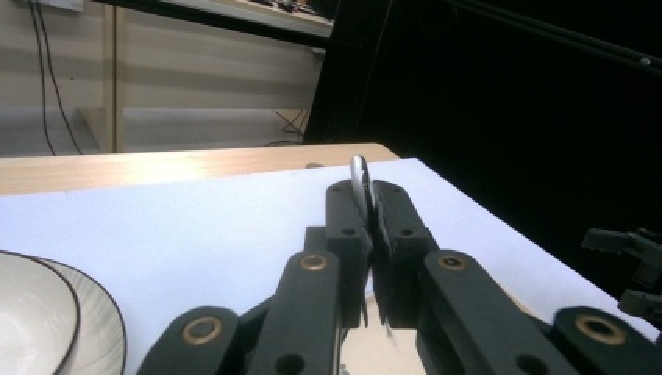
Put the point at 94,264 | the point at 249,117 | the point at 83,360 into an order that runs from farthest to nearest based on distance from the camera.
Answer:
the point at 249,117, the point at 94,264, the point at 83,360

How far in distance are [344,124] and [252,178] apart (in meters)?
1.203

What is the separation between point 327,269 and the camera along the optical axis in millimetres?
71

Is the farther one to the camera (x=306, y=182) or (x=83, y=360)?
(x=306, y=182)

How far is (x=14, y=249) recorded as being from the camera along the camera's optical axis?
0.265 meters

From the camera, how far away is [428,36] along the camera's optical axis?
4.560 feet

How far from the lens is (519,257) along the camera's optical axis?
52.3 centimetres

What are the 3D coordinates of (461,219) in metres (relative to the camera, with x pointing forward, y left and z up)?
(0.563, -0.216, -0.053)

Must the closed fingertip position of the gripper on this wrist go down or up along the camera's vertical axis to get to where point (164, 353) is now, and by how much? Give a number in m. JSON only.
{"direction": "down", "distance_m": 0.019}

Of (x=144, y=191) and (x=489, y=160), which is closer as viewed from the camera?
(x=144, y=191)

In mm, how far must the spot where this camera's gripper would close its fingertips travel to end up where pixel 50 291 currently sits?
186

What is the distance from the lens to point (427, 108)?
4.689ft

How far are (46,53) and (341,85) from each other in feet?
3.368

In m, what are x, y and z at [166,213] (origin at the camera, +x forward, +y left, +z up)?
(0.352, 0.172, -0.027)

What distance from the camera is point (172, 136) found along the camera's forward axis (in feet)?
5.250

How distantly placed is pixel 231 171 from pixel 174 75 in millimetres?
1092

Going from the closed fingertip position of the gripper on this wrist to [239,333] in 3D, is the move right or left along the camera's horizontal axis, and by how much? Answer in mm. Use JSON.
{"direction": "left", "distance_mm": 26}

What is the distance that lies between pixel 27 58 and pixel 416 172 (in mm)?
1216

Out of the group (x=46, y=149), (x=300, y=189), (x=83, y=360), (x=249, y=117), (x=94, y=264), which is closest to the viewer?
(x=83, y=360)

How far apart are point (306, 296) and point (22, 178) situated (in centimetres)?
43.5

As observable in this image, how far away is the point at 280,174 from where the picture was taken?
19.28 inches

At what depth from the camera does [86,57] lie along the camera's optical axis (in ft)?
3.725

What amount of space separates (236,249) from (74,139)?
4.418 ft

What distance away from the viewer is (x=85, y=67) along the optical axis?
3.776ft

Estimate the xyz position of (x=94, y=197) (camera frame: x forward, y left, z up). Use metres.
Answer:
(0.336, 0.237, -0.010)

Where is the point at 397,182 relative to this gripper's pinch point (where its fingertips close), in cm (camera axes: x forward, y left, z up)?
(48.5, -10.6, 1.8)

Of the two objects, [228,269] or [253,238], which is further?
[253,238]
